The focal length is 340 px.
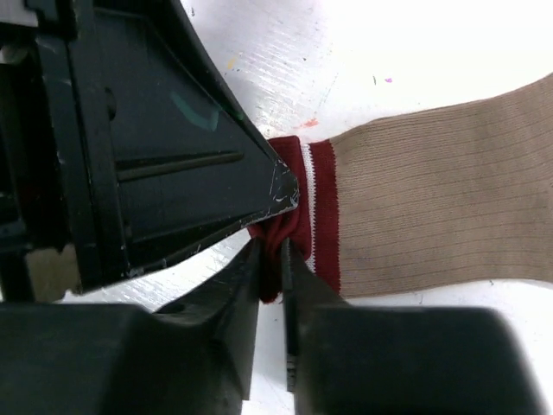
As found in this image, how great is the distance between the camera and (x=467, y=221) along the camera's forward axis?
158 millimetres

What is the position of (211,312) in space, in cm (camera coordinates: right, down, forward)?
(-1.5, 2.3, 7.2)

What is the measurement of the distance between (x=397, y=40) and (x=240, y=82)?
0.250ft

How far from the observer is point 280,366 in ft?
0.53

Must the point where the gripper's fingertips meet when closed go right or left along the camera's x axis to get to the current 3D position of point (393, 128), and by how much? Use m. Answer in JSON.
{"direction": "right", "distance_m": 0.056}

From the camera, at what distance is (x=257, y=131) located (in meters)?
0.11

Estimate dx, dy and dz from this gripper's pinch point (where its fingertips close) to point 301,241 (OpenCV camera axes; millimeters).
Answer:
(14, -2, 3)

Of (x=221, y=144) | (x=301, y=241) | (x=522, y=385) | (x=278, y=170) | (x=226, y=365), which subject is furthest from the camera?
(x=301, y=241)

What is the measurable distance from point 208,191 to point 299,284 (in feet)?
0.12

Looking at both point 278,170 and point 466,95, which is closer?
point 278,170

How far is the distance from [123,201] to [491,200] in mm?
155

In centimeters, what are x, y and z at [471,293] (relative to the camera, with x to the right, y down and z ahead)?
(8.8, 4.1, 15.8)

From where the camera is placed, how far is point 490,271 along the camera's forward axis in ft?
0.52

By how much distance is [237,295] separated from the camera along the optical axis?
8.6 cm

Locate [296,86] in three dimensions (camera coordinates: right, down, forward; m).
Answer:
(0.006, -0.056, 0.160)

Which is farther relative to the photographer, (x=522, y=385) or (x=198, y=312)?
(x=198, y=312)

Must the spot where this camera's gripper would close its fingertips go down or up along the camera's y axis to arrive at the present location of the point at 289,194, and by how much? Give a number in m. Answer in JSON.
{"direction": "up", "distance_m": 0.023}

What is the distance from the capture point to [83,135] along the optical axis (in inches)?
2.40

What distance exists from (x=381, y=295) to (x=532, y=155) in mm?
96

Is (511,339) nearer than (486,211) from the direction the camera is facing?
Yes

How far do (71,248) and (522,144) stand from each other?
0.593ft

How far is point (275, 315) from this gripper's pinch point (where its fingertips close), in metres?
0.04

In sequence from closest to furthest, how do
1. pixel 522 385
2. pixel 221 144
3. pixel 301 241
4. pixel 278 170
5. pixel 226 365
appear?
1. pixel 522 385
2. pixel 226 365
3. pixel 221 144
4. pixel 278 170
5. pixel 301 241

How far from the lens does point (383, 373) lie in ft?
0.10

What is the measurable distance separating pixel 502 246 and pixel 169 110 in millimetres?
155

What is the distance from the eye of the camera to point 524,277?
0.16 meters

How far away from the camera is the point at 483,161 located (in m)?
0.16
